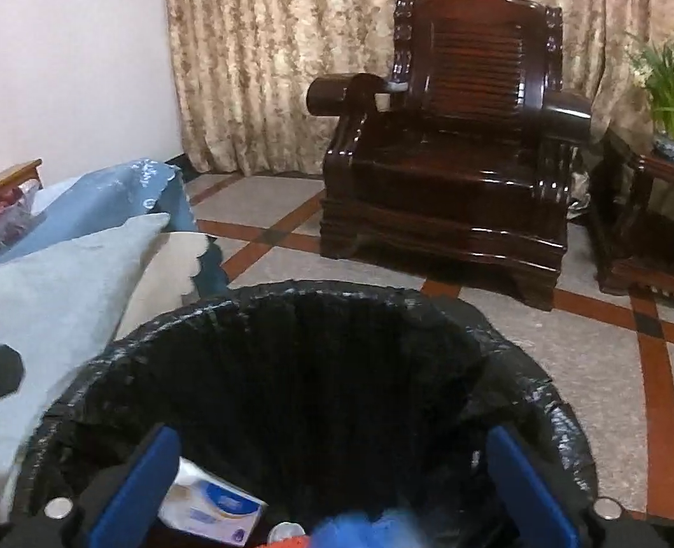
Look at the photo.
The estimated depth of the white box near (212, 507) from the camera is 285 millimeters.
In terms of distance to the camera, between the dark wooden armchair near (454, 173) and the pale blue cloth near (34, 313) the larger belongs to the dark wooden armchair.
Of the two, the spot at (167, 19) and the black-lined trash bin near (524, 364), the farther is the spot at (167, 19).
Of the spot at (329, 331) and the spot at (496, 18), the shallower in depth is the spot at (329, 331).
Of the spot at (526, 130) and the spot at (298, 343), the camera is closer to the spot at (298, 343).
